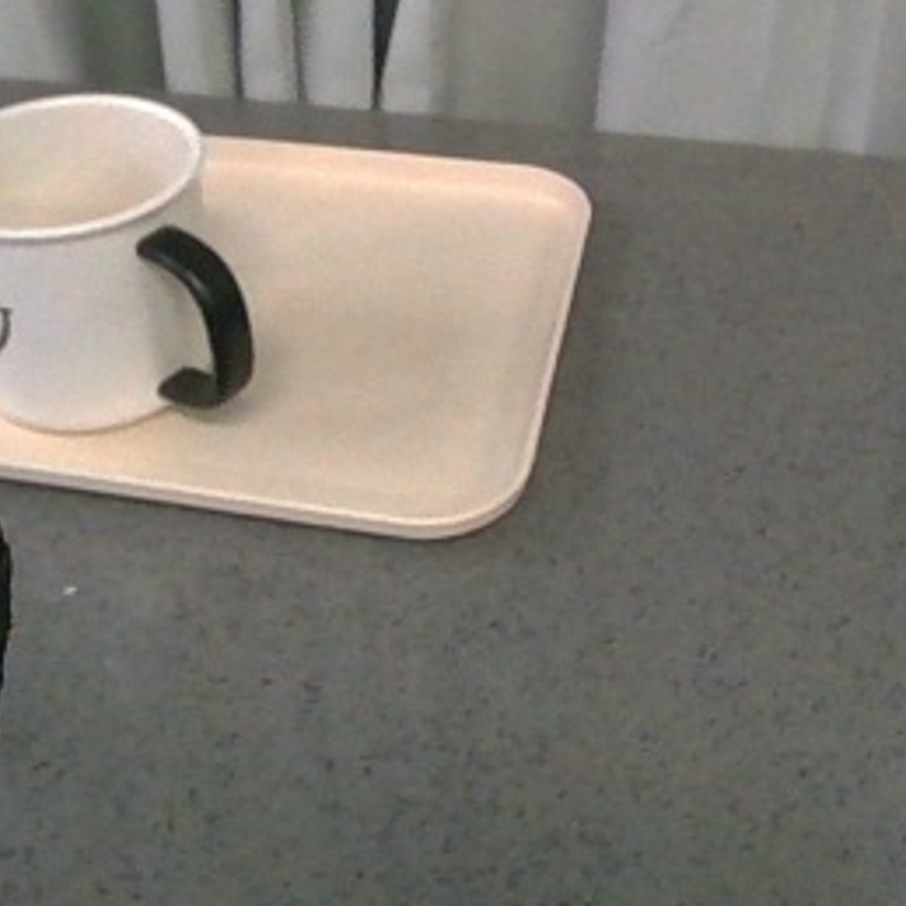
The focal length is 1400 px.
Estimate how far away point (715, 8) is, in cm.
62.4
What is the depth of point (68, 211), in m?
0.500
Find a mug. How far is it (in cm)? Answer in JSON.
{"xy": [103, 306], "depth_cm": 44.4}
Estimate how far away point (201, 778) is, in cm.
36.6
